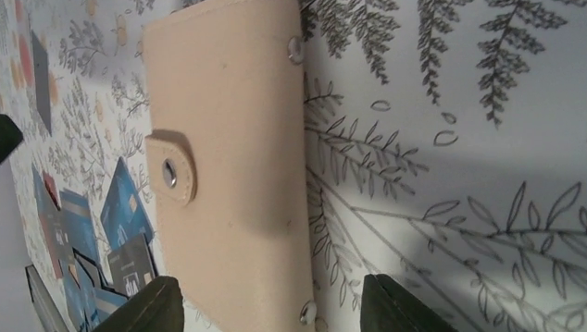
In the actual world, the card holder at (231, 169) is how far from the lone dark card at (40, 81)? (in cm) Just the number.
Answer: 33.7
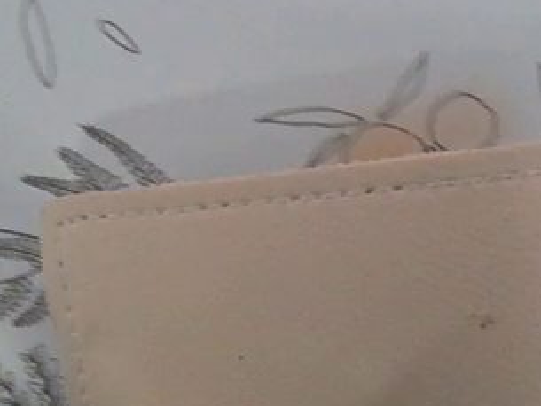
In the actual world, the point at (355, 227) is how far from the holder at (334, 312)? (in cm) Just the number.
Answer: 1.1
